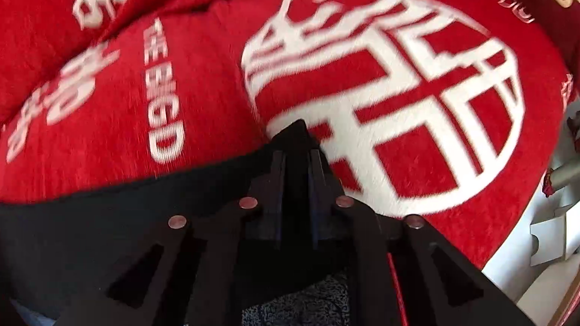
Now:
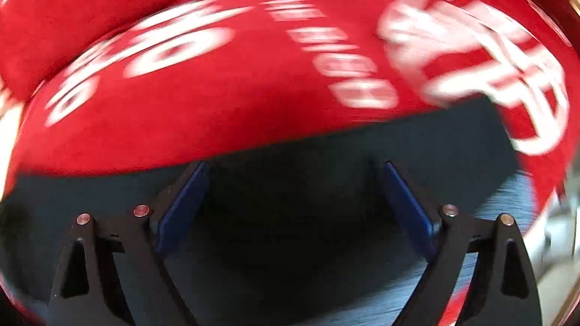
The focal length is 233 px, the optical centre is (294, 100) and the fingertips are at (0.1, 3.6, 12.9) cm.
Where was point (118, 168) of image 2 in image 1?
[27, 201]
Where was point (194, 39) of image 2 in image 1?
[79, 89]
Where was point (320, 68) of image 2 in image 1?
[150, 115]
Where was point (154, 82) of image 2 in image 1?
[50, 132]
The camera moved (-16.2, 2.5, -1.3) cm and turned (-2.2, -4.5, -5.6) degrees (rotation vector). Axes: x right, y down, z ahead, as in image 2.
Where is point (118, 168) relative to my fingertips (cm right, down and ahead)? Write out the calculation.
In image 1: (27, 201)
Lens distortion: too large to triangulate
Estimated depth ≈ 15.0 cm
Right of the camera ≈ -15.0 cm
Down from the camera ≈ 5.9 cm
Offset = (right, down, depth) - fingertips = (-15.0, 5.9, 15.0) - (0.1, 3.6, 12.9) = (-15.1, 2.3, 2.1) cm
Between the fingers? no
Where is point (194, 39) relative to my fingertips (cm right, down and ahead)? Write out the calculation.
In image 1: (79, 89)
Lens distortion: too large to triangulate
Estimated depth ≈ 25.8 cm
Right of the camera ≈ -12.2 cm
Down from the camera ≈ -7.4 cm
Offset = (right, down, depth) - fingertips = (-12.2, -7.4, 25.8) - (0.1, 3.6, 12.9) = (-12.3, -11.0, 12.9) cm
Between the fingers? no
